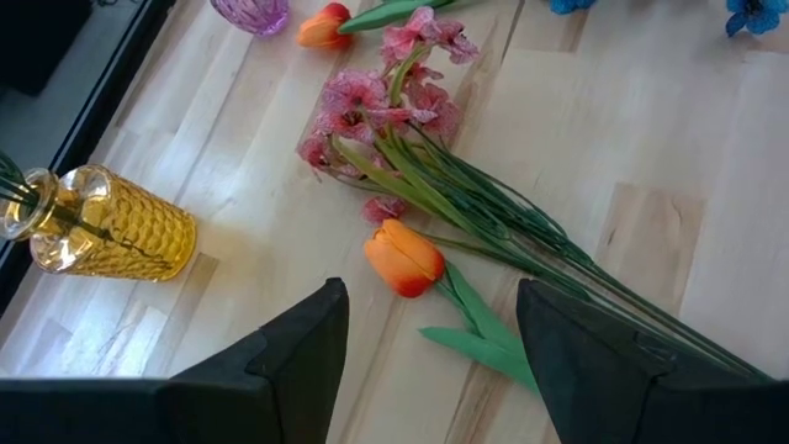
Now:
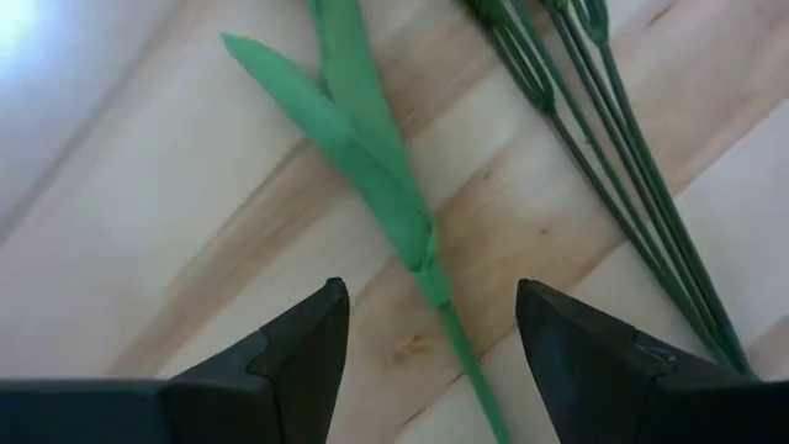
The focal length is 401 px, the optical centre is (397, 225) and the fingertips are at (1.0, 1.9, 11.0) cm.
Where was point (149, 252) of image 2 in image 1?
out of view
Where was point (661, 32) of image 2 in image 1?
[616, 244]
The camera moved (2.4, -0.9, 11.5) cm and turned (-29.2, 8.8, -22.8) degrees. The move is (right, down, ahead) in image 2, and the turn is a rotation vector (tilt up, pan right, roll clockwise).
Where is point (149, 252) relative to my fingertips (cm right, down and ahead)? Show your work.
Same point in image 1: out of view, so can't triangulate
Depth ≈ 12.8 cm
Right of the camera = (x - centre x) × depth / focal length = (149 - 397) × 12.8 / 401 = -7.9 cm
Down from the camera = (y - centre y) × depth / focal length = (252 - 225) × 12.8 / 401 = 0.9 cm
From the fingertips = (right, down, depth) - fingertips = (-7.9, 0.9, 12.8) - (1.0, 1.9, 11.0) = (-8.9, -1.0, 1.8) cm
Between the fingers? no
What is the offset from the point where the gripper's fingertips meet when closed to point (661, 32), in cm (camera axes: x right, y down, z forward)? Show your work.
Same point in image 1: (616, 244)
Lens distortion: small
With the camera's turn undone = (616, 244) rotated by (29.2, -8.8, 22.8) degrees = (568, 113)
Shift in x = 568 - 661 = -93 px
Pixels from centre = 568 - 397 = 171 px
Depth = (focal length × move right - pixels from centre × move ahead) / shift = (401 × 2.4 - 171 × 11.5) / (-93) = (962.4 - 1966.5) / (-93) = -1004.1 / (-93) = 10.8 cm
Right of the camera = (x - centre x) × depth / focal length = (661 - 397) × 10.8 / 401 = 7.1 cm
Down from the camera = (y - centre y) × depth / focal length = (32 - 225) × 10.8 / 401 = -5.2 cm
From the fingertips = (right, down, depth) - fingertips = (7.1, -5.2, 10.8) - (1.0, 1.9, 11.0) = (6.1, -7.1, -0.2) cm
Between the fingers? no
